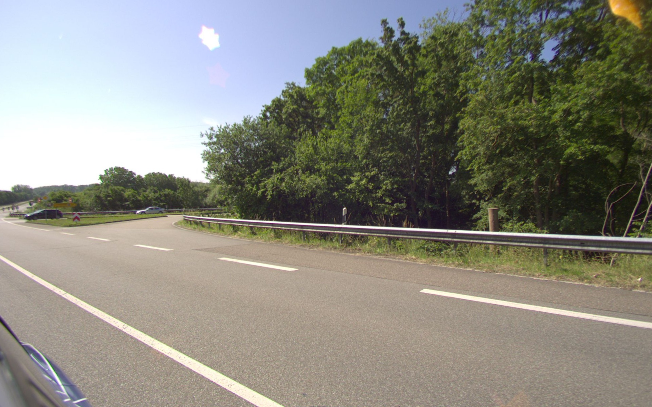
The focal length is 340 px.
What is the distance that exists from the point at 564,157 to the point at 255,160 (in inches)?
811

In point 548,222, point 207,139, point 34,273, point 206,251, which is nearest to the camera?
point 34,273

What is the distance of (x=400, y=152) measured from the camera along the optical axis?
24.4 m

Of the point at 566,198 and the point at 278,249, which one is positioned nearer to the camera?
the point at 278,249

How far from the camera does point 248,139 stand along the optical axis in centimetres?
2993

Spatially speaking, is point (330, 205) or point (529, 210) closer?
point (529, 210)

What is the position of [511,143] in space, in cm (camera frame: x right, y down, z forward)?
(990, -300, 1762)

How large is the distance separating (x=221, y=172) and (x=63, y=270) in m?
19.7

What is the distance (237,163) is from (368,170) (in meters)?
11.3

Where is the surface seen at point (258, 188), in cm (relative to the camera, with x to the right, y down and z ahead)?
(-482, -109, 2627)

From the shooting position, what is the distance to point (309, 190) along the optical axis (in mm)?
24657

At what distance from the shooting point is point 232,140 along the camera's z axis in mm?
27689

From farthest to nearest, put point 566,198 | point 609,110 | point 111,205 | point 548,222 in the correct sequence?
1. point 111,205
2. point 548,222
3. point 566,198
4. point 609,110

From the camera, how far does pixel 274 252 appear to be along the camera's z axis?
10.7m

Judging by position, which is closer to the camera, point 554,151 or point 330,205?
point 554,151

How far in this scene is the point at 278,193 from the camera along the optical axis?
26.6 metres

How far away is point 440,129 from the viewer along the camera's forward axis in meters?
24.6

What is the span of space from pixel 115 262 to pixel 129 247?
404cm

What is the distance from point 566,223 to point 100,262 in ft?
60.9

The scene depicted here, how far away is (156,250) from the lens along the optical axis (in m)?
11.8

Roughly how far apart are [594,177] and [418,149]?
1486cm

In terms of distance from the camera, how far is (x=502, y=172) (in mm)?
17355

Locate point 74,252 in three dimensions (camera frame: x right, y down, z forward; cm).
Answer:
(-840, 166, 1157)
